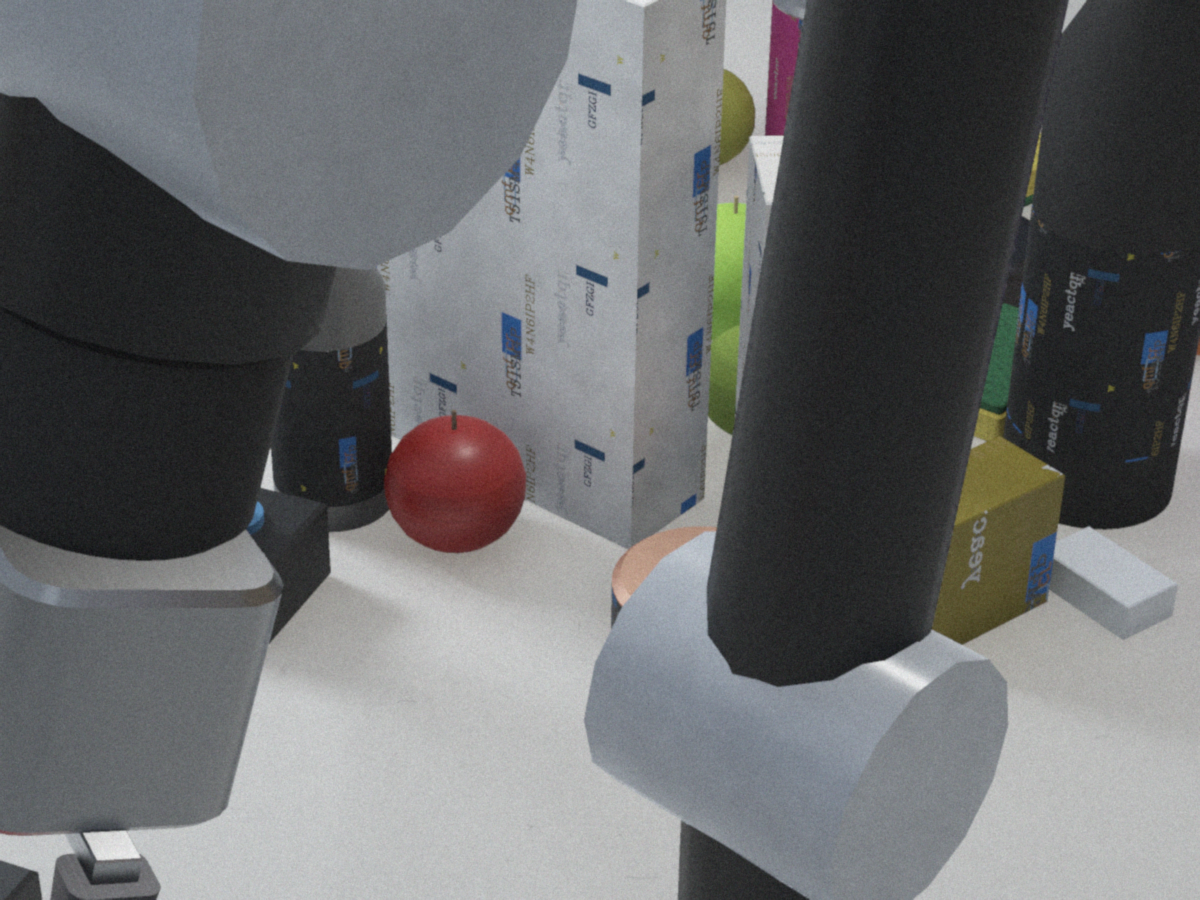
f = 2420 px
Which of the two, the surface at 830,166 or the block at 1110,584, is further from the camera? Answer in JSON.
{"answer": "block at 1110,584"}
Between the surface at 917,561 and the surface at 340,542, which is further from where the shot was taken? Answer in JSON.
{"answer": "surface at 340,542"}
Estimate the distance that separates the surface at 412,473 and the block at 1110,584. Use millimetres. Answer in JSON.
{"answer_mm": 332}
Figure out whether the surface at 1110,708 or the surface at 116,485 is nearer the camera. Answer in JSON.
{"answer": "surface at 116,485"}
I want to know how far the surface at 334,283 is from the camera. Use millimetres. Answer in JSON.
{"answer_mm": 1125}
From this vantage point, how far off is the surface at 412,473 in millimetres? Answer in JSON.
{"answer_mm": 1143}
What's the spatial distance between the surface at 334,283 and the surface at 116,485 in millimetres? Answer in JSON.
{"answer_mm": 670}
From the surface at 340,542, how far is the surface at 1110,708 in millimetres? Answer in JSON.
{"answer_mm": 377}
